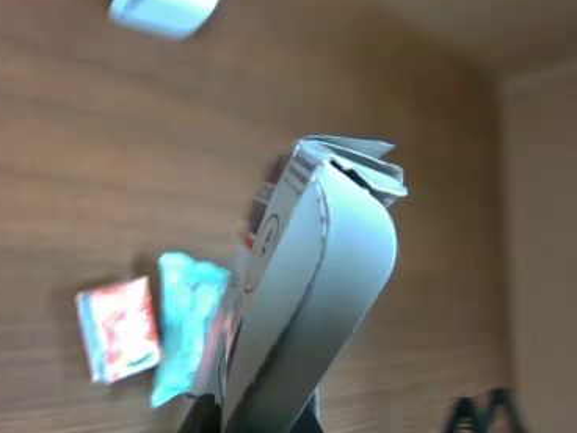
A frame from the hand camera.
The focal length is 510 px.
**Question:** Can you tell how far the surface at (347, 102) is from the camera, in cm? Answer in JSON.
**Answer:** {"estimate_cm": 68.3}

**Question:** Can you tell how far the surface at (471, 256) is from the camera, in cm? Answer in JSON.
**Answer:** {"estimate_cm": 87.6}

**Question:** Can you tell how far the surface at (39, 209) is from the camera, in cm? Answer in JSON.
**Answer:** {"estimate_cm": 38.7}

